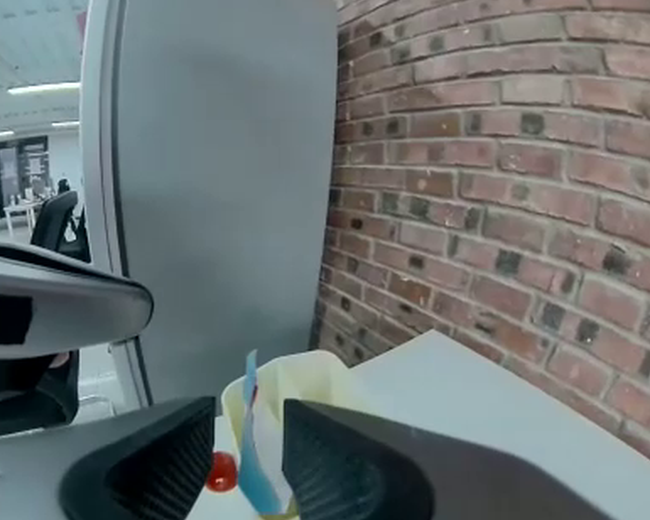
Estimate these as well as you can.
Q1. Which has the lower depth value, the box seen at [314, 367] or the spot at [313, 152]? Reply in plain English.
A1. The nearer to the camera, of the box seen at [314, 367] and the spot at [313, 152], is the box seen at [314, 367].

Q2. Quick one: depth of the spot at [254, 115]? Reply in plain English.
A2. The spot at [254, 115] lies at roughly 45.6 centimeters from the camera.

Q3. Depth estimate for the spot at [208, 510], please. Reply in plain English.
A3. Looking through the camera, the spot at [208, 510] is about 14.0 centimeters away.

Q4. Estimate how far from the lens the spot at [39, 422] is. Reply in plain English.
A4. The spot at [39, 422] has a depth from the camera of 31.3 centimeters.

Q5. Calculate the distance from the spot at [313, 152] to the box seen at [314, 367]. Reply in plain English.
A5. The estimated distance from the box seen at [314, 367] to the spot at [313, 152] is 49.5 centimeters.

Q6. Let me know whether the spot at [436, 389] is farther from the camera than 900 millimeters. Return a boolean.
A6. False

